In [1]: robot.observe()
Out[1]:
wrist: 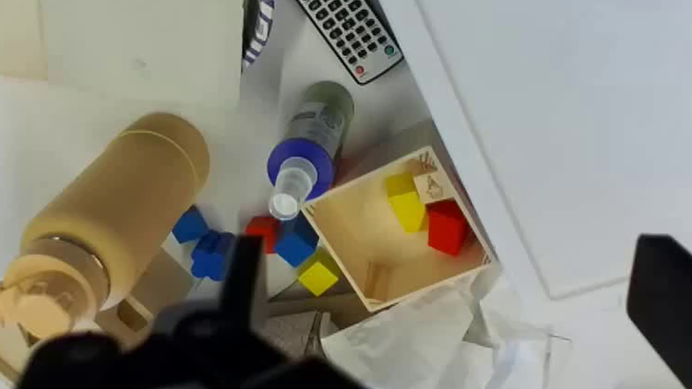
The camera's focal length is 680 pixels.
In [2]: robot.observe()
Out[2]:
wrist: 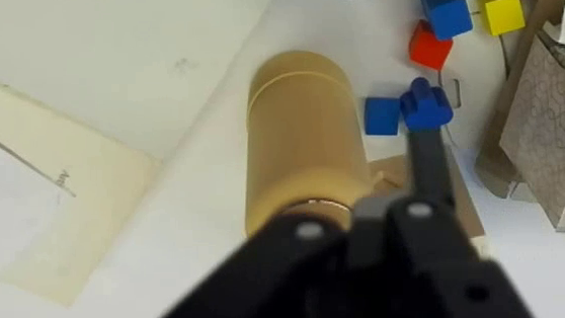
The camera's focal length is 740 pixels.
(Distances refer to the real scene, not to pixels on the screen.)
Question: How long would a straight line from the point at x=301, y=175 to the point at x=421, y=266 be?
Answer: 39.0 centimetres

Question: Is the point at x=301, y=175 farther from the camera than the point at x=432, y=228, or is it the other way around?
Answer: the point at x=301, y=175

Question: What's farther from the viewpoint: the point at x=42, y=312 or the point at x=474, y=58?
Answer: the point at x=42, y=312

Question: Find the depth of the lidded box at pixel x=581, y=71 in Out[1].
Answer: 48.6 centimetres

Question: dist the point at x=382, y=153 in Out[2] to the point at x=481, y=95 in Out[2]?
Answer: 10.8 centimetres

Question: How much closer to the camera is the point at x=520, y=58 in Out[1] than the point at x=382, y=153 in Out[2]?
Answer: 21.0 centimetres

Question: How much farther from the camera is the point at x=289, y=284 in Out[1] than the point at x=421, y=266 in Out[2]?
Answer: 61.4 centimetres

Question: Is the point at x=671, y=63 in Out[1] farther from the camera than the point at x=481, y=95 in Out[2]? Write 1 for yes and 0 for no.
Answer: 0

